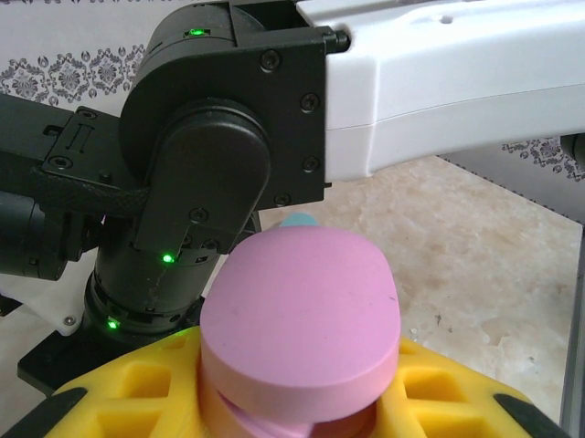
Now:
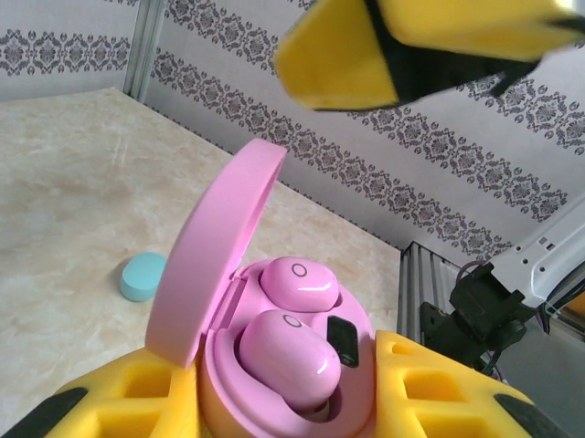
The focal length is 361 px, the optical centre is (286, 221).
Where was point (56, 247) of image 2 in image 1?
hidden
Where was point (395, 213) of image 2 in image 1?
[576, 181]
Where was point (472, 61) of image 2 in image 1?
moved
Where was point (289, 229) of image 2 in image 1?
[438, 198]
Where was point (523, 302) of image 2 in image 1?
out of view
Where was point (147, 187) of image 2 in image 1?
hidden
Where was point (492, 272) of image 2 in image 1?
out of view
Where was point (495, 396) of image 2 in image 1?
on the gripper
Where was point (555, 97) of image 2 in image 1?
out of view
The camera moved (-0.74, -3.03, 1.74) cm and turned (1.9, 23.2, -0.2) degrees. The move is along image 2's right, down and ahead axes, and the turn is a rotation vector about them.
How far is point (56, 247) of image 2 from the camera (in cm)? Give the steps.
In image 1: hidden, so can't triangulate
Estimated depth ≈ 38.8 cm
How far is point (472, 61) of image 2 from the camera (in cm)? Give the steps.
In image 1: it moved, so can't triangulate
Estimated depth ≈ 15.2 cm
